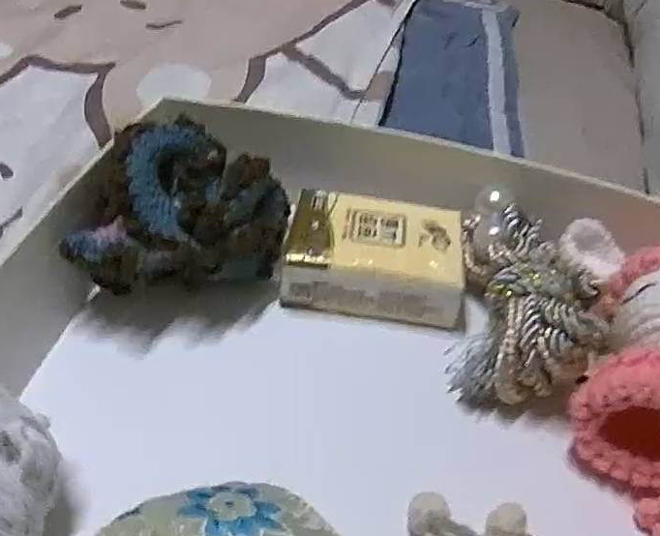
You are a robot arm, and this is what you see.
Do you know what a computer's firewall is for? Blocking unwanted network traffic
Could you estimate how far the surface at (495, 295) is from the camera? Give it in centimeters. Number only. 27.4
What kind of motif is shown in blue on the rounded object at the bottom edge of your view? Flower
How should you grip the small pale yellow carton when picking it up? Hold it gently by two opposite sides so the thin carton isn't crushed.
Is the surface at (199, 381) more remote from the camera than the surface at (331, 130)? No.
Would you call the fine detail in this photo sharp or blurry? Blurry
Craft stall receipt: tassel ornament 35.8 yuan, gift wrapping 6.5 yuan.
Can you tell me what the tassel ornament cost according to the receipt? The tassel ornament cost 35.8 yuan.
